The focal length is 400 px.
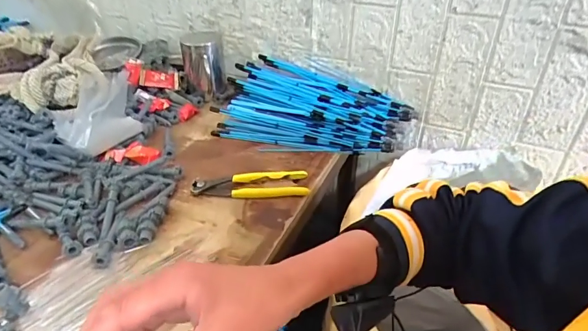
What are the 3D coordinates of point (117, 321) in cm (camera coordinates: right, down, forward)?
(-9.9, 8.8, 22.4)

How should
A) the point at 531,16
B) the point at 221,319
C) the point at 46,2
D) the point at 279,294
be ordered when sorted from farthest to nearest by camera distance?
the point at 46,2 → the point at 531,16 → the point at 279,294 → the point at 221,319

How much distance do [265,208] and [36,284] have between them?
0.276 metres

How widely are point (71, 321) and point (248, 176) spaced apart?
0.279 metres

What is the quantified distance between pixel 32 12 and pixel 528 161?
4.064ft

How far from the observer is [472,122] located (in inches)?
27.79

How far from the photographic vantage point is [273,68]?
0.779 metres

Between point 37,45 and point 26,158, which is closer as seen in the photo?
point 26,158

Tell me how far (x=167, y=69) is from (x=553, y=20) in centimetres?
69.6

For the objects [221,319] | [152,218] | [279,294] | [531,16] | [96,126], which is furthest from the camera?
[96,126]

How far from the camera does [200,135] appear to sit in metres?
0.704

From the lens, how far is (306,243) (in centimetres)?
91.5

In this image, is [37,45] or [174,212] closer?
[174,212]

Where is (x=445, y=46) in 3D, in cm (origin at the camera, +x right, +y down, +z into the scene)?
(25.2, -19.8, 66.3)

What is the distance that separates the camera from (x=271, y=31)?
77.7 centimetres

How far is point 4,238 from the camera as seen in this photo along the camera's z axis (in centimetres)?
50.0

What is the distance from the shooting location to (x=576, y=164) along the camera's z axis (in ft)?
2.170

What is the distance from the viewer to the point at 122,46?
2.863 ft

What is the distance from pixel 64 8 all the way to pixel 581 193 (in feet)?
3.760

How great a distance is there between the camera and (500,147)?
70.0cm

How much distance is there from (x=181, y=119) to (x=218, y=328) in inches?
22.32

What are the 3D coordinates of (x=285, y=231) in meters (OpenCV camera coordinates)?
(-0.010, 0.085, 0.512)

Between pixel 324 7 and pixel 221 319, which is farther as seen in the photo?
pixel 324 7
